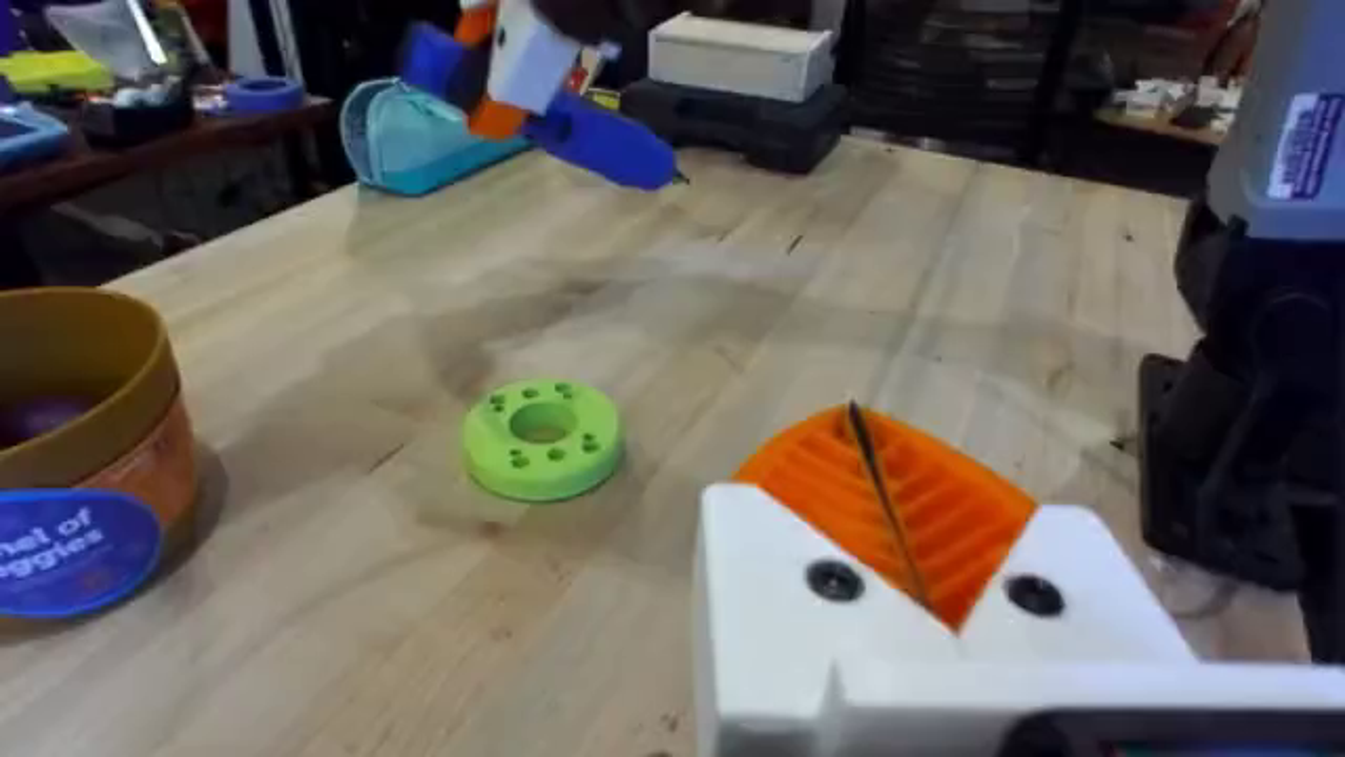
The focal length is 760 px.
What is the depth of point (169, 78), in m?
1.201
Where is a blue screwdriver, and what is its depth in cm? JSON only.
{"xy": [599, 135], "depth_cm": 48.5}
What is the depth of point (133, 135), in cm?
106.9
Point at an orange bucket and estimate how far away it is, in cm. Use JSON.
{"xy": [74, 476], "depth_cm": 29.7}
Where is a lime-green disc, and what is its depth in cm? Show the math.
Position in the image: (541, 440)
Endpoints: (463, 440), (621, 440)
Size in the image = 621 − 463 = 158 px
Physical size ≈ 8.4 cm
Distance = focal length × physical size ÷ size in the image = 760 × 8.4 ÷ 158 = 40.4 cm
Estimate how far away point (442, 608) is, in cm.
34.5
